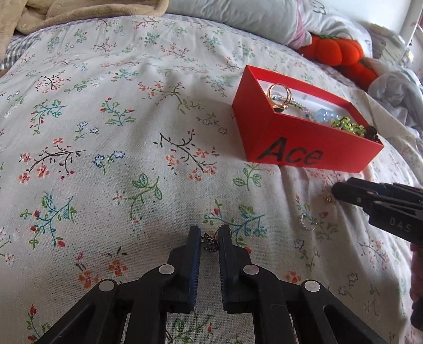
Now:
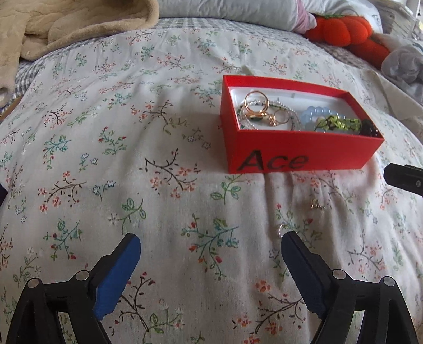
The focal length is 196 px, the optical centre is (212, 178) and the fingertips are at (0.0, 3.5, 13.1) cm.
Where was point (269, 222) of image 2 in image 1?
[290, 212]
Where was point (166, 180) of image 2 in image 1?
[183, 159]
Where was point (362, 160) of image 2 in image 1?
[362, 164]
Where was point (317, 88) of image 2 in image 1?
[326, 94]
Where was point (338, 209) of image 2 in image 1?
[344, 206]
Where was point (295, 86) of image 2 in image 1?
[308, 89]
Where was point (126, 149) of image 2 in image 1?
[134, 121]
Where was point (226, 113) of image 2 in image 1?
[249, 100]
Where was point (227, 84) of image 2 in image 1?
[251, 72]
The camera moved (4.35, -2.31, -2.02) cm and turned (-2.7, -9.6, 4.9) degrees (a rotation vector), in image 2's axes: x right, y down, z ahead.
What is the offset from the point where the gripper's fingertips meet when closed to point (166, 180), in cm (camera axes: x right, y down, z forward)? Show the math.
Same point in image 1: (183, 159)
Lens distortion: small
With the camera's turn undone = (183, 159) rotated by (2.7, 9.6, -4.9) degrees = (214, 151)
Parallax in x = 214 - 166 = 48 px
Pixels from centre = 214 - 212 = 2 px
Depth = (focal length * move right - pixels from centre * move ahead) / parallax = (196 * 4.35 - 2 * (-2.02)) / 48 = (852.6 - (-4.04)) / 48 = 856.64 / 48 = 17.8 cm
Right of the camera = (x - centre x) * depth / focal length = (166 - 212) * 17.8 / 196 = -4.2 cm
Down from the camera = (y - centre y) * depth / focal length = (180 - 178) * 17.8 / 196 = 0.2 cm
Offset = (right, down, depth) - fingertips = (-4.2, 0.2, 17.8) - (0.0, 3.5, 13.1) = (-4.2, -3.3, 4.7) cm
Would the fingertips close on that exact spot? no
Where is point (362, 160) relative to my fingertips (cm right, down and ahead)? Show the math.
Same point in image 1: (362, 164)
Lens distortion: too large to triangulate
Estimated depth ~ 18.3 cm
Right of the camera ~ 18.1 cm
Down from the camera ~ -2.1 cm
Offset = (right, down, depth) - fingertips = (18.1, -2.1, 18.3) - (0.0, 3.5, 13.1) = (18.1, -5.6, 5.2) cm
Would the fingertips close on that exact spot? no
